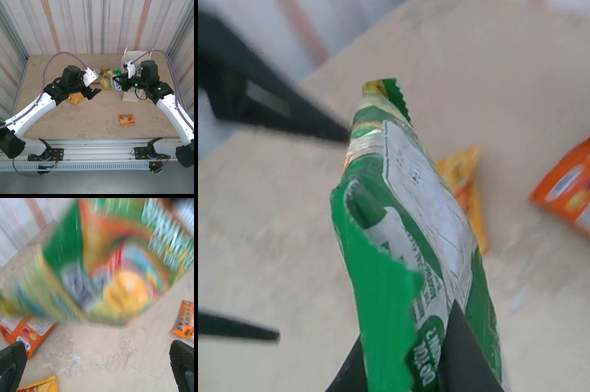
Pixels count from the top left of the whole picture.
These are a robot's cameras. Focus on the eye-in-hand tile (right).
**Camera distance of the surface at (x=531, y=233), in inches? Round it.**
I'd say 17in.

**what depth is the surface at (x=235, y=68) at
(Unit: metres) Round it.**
About 0.18m.

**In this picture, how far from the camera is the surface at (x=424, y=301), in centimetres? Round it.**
7cm from the camera.

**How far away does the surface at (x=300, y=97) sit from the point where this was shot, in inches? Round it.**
The camera is 7in from the surface at (x=300, y=97).

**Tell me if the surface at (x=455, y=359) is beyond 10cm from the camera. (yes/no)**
No.

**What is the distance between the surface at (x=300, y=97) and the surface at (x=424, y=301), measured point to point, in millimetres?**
Estimated: 141mm.

